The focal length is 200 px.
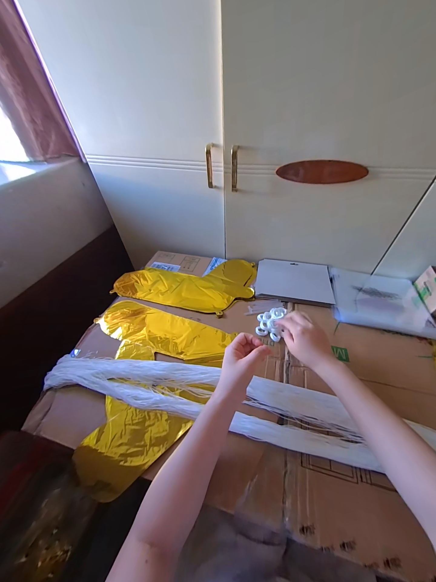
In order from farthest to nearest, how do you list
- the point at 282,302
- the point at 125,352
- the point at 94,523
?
the point at 94,523 > the point at 282,302 > the point at 125,352

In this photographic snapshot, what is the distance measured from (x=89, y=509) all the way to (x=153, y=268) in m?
0.807

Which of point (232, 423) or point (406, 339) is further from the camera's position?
point (406, 339)

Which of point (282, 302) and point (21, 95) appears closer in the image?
point (282, 302)

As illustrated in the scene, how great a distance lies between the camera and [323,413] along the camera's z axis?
370 mm

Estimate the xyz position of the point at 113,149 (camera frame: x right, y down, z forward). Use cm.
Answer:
(-37.7, -51.3, 74.1)

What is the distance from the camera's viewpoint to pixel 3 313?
2.108ft

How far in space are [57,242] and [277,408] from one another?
102.3 centimetres

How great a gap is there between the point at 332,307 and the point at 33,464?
46.47 inches

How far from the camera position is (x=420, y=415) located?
1.209 feet

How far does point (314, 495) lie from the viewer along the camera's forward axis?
31.3 centimetres

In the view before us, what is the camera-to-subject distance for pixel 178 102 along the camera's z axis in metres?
0.783

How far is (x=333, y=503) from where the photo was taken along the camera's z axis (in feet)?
1.008

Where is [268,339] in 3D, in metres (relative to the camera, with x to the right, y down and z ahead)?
(0.119, 0.114, 0.481)

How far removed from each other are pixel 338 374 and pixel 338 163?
458mm

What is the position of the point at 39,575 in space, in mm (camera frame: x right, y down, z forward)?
(-503, 801, 575)

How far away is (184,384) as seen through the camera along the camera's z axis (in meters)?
0.415

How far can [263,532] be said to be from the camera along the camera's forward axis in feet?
1.341

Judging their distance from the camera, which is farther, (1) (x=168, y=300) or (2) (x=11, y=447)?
(2) (x=11, y=447)

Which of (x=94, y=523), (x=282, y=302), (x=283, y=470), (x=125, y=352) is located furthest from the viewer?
(x=94, y=523)

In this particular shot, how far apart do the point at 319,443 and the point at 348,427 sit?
0.059 m

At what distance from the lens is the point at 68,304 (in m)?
0.864

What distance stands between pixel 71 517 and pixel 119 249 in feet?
3.434
